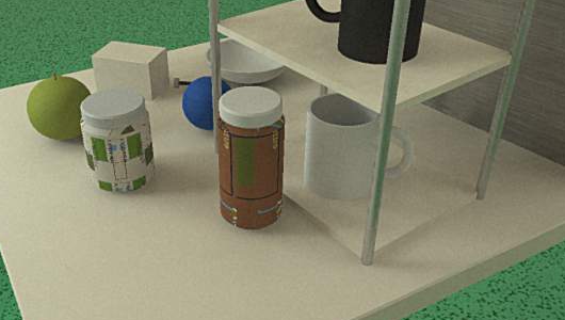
Q1. Distance from the jar at (117, 140) to the spot at (160, 85)?
A1. Just about 9.9 inches.

Q2. Does the jar at (117, 140) lie beyond 50 inches of the camera? Write 1 for yes and 0 for no.
A2. 0

Q3. Range to the spot at (160, 85)?
A3. Estimated at 32.9 inches.

Q4. Depth estimate for the laptop at (554, 69), please.
A4. 24.9 inches.

